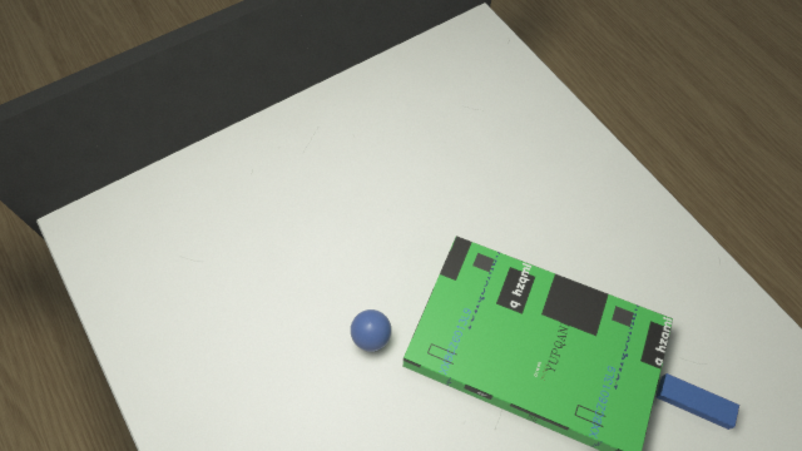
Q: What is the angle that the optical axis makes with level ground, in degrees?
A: 63°
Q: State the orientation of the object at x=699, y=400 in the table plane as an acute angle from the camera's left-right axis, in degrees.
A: 25°
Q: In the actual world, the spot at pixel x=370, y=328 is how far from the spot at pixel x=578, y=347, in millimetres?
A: 209 millimetres
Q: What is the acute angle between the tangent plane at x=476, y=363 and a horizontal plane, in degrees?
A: 0°
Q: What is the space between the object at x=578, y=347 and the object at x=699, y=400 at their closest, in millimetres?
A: 10 millimetres
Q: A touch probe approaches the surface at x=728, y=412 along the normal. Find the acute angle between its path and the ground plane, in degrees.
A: 90°
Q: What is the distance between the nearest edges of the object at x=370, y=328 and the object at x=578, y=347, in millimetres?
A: 21 millimetres
